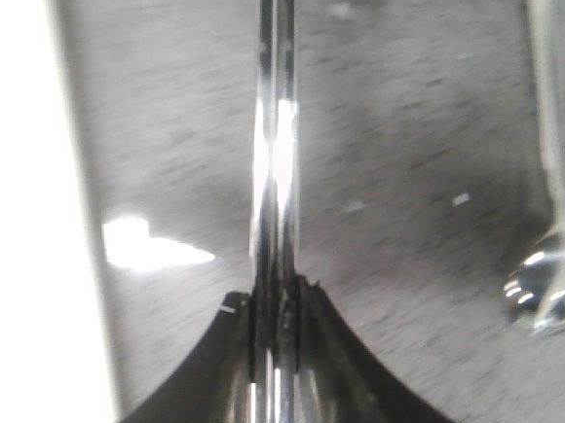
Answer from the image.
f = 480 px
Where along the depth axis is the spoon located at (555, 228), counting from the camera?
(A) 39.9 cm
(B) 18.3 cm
B

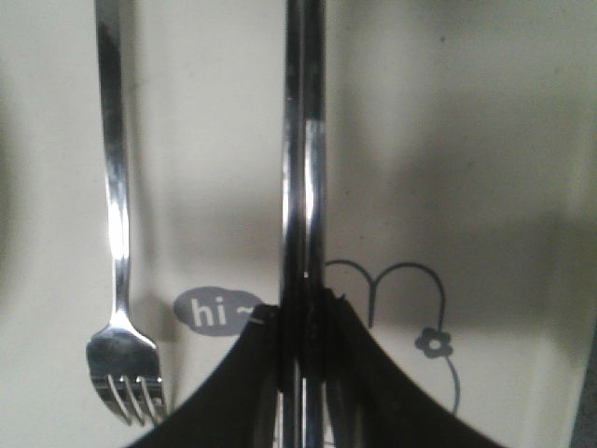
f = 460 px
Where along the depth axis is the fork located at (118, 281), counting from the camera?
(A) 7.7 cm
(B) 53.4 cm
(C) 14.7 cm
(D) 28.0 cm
C

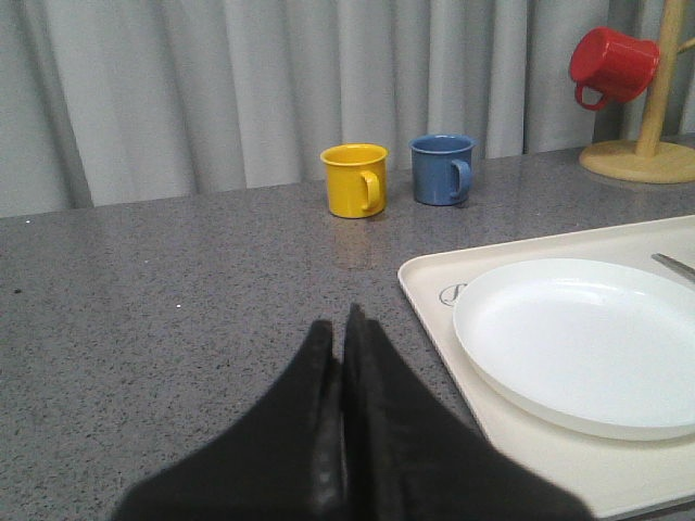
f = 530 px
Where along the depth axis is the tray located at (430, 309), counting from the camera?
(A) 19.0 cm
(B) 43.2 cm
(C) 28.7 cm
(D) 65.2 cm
B

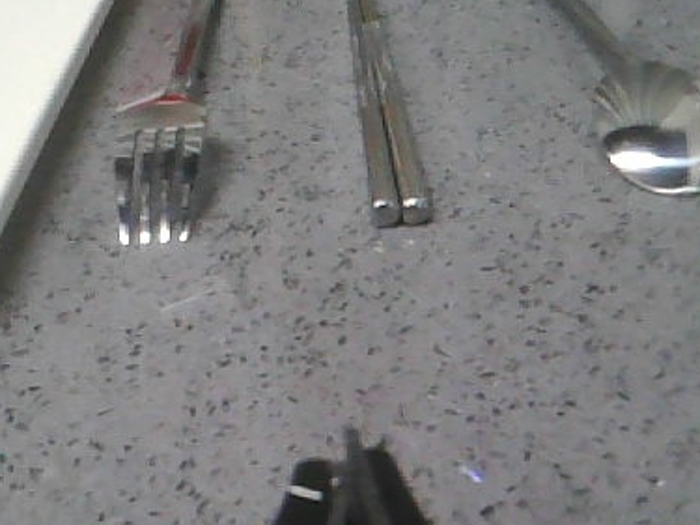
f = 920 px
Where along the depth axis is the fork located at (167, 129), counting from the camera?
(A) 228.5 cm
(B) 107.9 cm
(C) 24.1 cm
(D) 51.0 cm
C

